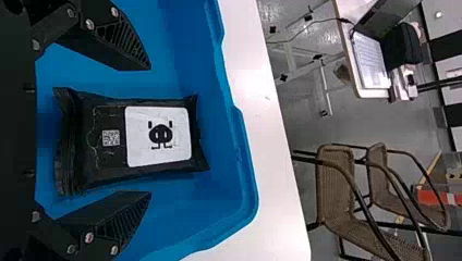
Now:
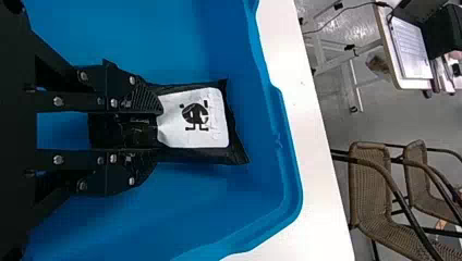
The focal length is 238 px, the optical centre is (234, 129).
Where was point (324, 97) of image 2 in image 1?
[297, 100]
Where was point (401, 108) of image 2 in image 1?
[367, 112]
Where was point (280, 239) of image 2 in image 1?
[243, 238]
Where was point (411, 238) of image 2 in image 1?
[370, 233]
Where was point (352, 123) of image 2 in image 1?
[322, 125]
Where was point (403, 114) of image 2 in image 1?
[369, 118]
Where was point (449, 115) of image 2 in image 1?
[408, 119]
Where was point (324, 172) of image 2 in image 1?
[284, 177]
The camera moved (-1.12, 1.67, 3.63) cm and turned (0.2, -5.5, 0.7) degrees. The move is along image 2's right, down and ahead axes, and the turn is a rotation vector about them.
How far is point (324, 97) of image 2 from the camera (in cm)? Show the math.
Match in image 1: (297, 100)
Lens distortion: small
Without the rotation = (297, 100) rotated by (-0.2, 5.5, -0.7) degrees = (322, 99)
Shift in x = 322 − 324 = -2 px, too small to triangulate
Estimated depth ≈ 175.8 cm
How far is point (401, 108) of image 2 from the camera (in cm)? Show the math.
Match in image 1: (367, 112)
Lens distortion: small
Without the rotation = (367, 112) rotated by (-0.2, 5.5, -0.7) degrees = (399, 110)
Shift in x = 399 − 401 = -2 px, too small to triangulate
Estimated depth ≈ 261.4 cm
